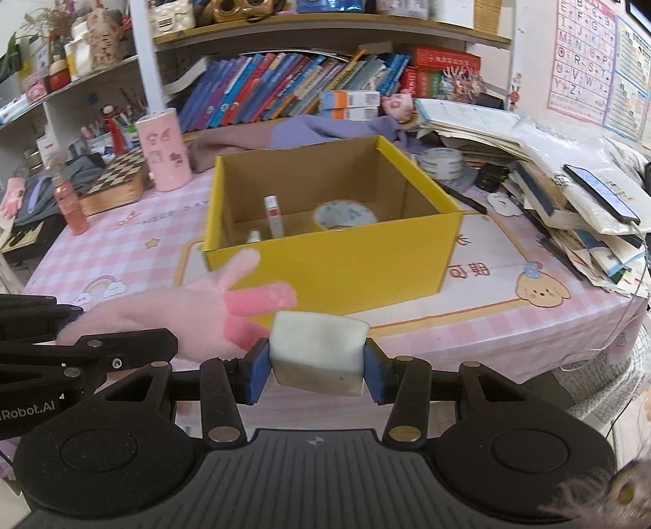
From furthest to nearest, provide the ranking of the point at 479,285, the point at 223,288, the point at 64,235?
the point at 64,235, the point at 479,285, the point at 223,288

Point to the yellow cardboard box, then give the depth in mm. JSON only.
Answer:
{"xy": [332, 253], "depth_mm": 268}

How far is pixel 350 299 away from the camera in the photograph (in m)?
0.316

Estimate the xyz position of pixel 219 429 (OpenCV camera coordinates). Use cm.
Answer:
(-2.2, 3.4, 5.4)

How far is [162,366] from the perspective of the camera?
81 mm

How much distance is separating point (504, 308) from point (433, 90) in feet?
2.424

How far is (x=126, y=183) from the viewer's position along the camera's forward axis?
1.699 feet

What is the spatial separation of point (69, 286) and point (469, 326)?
1.908 ft

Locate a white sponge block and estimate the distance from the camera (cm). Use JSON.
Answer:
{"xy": [318, 352], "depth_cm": 13.2}

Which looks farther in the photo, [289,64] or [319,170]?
[289,64]

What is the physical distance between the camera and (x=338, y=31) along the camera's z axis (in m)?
0.703

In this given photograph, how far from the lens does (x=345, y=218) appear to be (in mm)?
441

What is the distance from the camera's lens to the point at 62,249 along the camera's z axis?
1.468 feet

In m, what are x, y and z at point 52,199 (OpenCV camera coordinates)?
(-0.660, -0.166, 0.516)

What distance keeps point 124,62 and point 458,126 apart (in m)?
0.829

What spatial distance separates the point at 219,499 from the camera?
0.036 metres

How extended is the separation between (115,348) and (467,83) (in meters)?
0.916

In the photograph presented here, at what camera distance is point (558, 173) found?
363 millimetres

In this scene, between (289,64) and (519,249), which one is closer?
(519,249)
